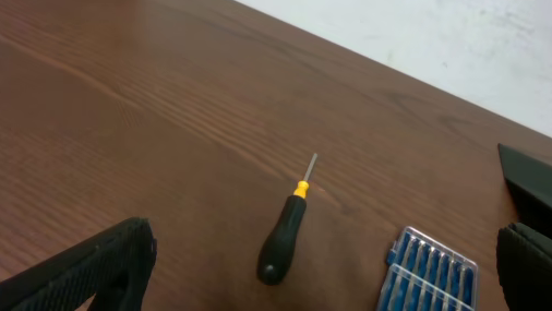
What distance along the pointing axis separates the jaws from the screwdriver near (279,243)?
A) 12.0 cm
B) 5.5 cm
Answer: A)
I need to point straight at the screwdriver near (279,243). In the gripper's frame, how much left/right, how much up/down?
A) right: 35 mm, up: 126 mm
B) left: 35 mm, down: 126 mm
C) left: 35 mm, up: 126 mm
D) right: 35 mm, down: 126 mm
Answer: B)
